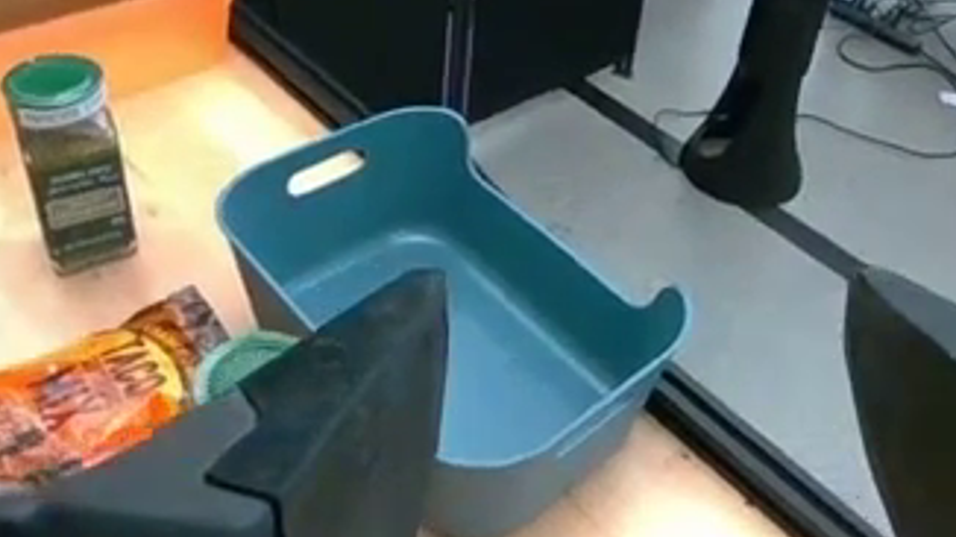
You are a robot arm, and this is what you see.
Q: How far ahead along the tool axis is the dark-green jar at x=65, y=136 from the TCP? Round it.
A: Approx. 0.32 m
Q: How far ahead along the tool axis is the blue bin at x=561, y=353 from the TCP? Round it.
A: Approx. 0.32 m
Q: For the blue bin, give the up-or-down offset from the gripper's boresight in the wrist image. Round it.
A: 0.22 m down
Q: How much do the fingers need to go left or right to get in line with the dark-green jar at x=65, y=136? Round it.
A: 0.24 m to the left
